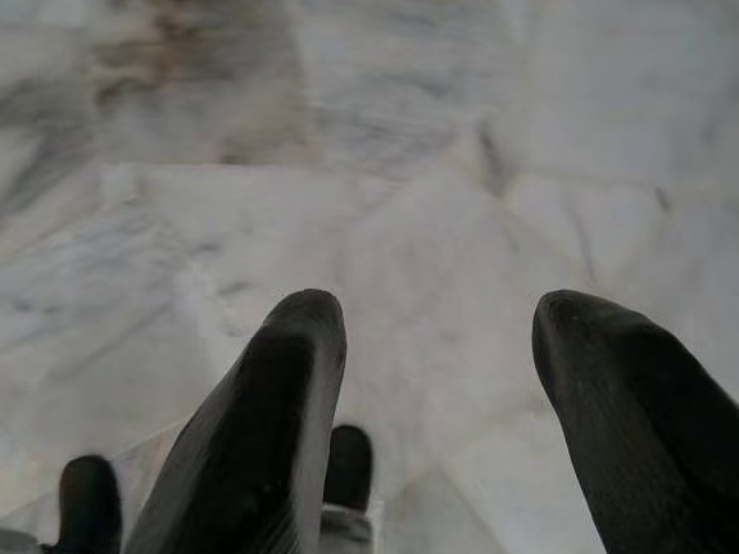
For the spot at (645, 285) versus the spot at (334, 368), the deeper object is the spot at (645, 285).
The estimated depth of the spot at (479, 64) from the camera is 83 cm.
A straight line from the spot at (334, 368) to the spot at (172, 296) would be 66 cm long.
In camera coordinates, the spot at (317, 25) has a depth of 85 cm.
The spot at (336, 149) lies at a distance from the spot at (489, 119) of about 24 cm.
Along the camera's viewing axis, the spot at (336, 149) is 77 cm out.
